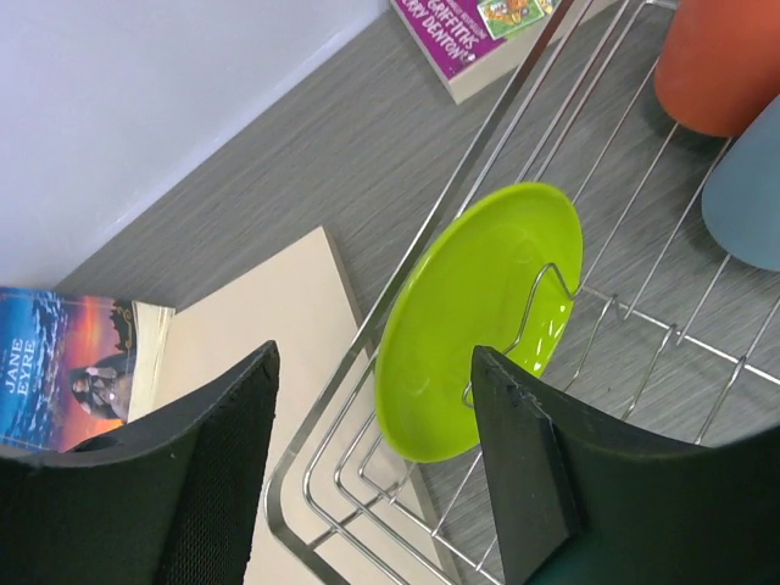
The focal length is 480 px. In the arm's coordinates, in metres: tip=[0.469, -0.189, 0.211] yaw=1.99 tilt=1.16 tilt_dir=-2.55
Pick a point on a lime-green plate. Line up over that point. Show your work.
Lime-green plate: at (464, 295)
Going straight down, the gripper lands at: (448, 374)
Gap right in the picture ~ 0.011 m
Gap up in the picture ~ 0.035 m
Picture right, in the arm's axes = (cos(yaw), sin(yaw)) = (cos(1.99), sin(1.99)) = (-0.407, 0.913)
Picture up, in the arm's axes = (-sin(yaw), cos(yaw)) = (-0.913, -0.407)
Move = gap right * picture right + gap up * picture up = 0.011 * (-0.407, 0.913) + 0.035 * (-0.913, -0.407) = (-0.036, -0.004) m
Target = tip + move = (0.469, -0.189) + (-0.036, -0.004) = (0.433, -0.193) m
Length of the move = sqrt((-0.036)**2 + (-0.004)**2) = 0.036 m
Lined up already (within 0.02 m)? 0.036 >= 0.02, so no
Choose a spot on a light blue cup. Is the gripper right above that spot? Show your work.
Light blue cup: at (740, 198)
Going straight down, the gripper lands at: (448, 374)
Gap right in the picture ~ 0.140 m
Gap up in the picture ~ 0.082 m
Picture right, in the arm's axes = (cos(yaw), sin(yaw)) = (cos(1.99), sin(1.99)) = (-0.407, 0.913)
Picture up, in the arm's axes = (-sin(yaw), cos(yaw)) = (-0.913, -0.407)
Move = gap right * picture right + gap up * picture up = 0.140 * (-0.407, 0.913) + 0.082 * (-0.913, -0.407) = (-0.132, 0.094) m
Target = tip + move = (0.469, -0.189) + (-0.132, 0.094) = (0.337, -0.095) m
Length of the move = sqrt((-0.132)**2 + 0.094**2) = 0.162 m
Lined up (within 0.02 m)? 0.162 >= 0.02, so no
